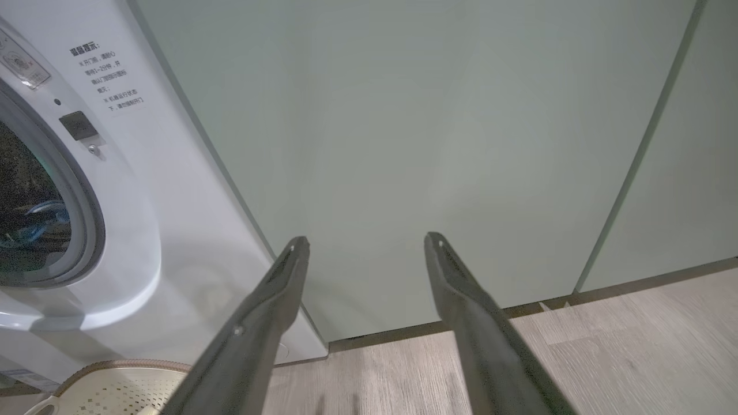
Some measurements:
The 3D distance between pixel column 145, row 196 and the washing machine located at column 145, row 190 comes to 1.3 centimeters.
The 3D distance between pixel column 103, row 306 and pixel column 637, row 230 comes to 73.6 centimeters.
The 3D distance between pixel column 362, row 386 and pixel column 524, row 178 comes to 41.3 centimeters.
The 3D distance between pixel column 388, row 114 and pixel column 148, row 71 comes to 18.0 centimeters.
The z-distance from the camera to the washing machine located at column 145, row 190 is 25.1 centimeters.
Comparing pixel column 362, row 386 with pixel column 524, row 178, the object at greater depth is pixel column 362, row 386.
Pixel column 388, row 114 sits 23.6 centimeters from the camera.
